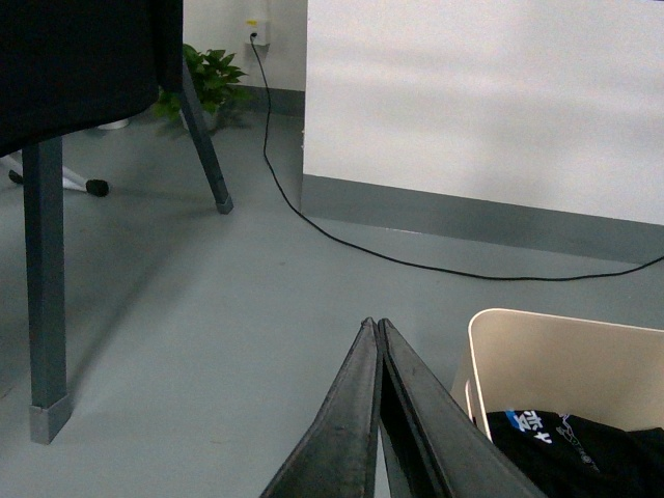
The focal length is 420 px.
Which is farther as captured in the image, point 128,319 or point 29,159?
point 128,319

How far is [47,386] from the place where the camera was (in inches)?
23.24

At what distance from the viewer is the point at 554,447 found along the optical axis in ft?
1.816

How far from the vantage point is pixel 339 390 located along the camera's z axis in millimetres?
73

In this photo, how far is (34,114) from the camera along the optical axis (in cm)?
36.0

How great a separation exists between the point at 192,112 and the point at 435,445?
0.883 metres

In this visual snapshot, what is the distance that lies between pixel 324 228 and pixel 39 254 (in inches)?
26.57

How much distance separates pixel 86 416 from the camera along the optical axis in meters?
0.631

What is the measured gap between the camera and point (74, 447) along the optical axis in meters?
0.595

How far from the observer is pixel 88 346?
729 mm

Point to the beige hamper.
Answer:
[564,363]

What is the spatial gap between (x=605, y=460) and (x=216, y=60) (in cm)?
153.6

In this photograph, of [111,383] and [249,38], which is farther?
[249,38]

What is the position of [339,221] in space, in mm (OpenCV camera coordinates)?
(23, -92, 1134)

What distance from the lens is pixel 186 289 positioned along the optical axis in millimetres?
855

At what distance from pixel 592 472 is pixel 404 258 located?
0.576 meters

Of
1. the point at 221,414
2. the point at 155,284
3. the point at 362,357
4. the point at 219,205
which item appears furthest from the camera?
the point at 219,205

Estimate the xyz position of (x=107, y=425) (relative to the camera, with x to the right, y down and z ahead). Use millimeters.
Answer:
(-340, 259, 623)

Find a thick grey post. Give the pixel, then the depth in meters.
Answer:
[43, 281], 0.541 meters
